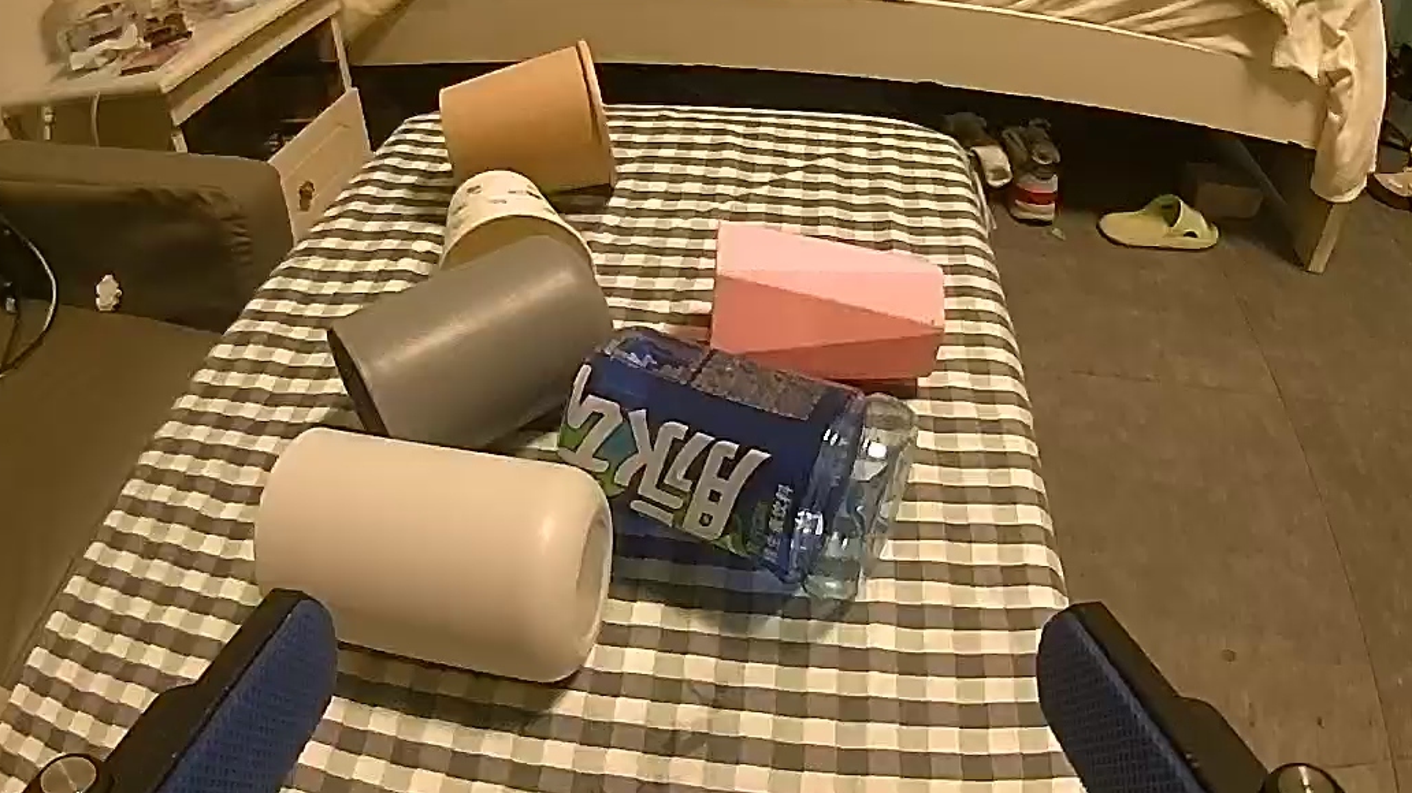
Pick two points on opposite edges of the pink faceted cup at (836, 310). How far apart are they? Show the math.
True size: about 9.6 cm
Endpoints: (715, 284), (943, 333)
Apparent size = sqrt((943 - 715)^2 + (333 - 284)^2) = 233 px
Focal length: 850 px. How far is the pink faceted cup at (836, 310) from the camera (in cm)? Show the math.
Distance from the camera = focal length * true size / apparent size = 850 * 9.6 / 233 = 35.0 cm
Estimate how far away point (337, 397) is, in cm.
36.4
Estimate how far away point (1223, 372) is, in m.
1.110
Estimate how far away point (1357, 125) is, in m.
1.065
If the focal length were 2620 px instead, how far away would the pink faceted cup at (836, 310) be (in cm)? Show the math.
Distance from the camera = focal length * true size / apparent size = 2620 * 9.6 / 233 = 107.9 cm
